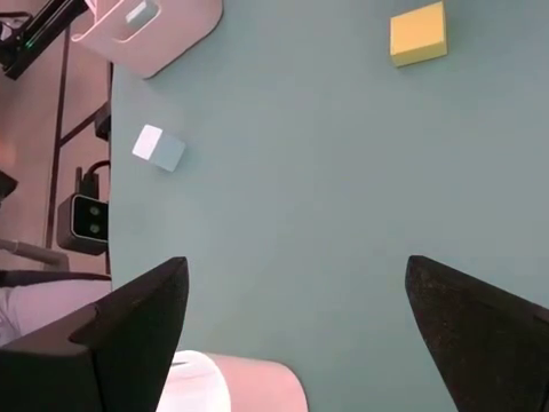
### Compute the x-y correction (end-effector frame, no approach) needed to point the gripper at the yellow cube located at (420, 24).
You'd go 8.7 centimetres right and 8.2 centimetres up.

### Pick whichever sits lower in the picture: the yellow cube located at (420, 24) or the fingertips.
The fingertips are lower in the picture.

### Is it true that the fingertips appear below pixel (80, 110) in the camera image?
Yes.

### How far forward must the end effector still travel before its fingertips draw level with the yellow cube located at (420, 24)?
Still 15.2 centimetres.

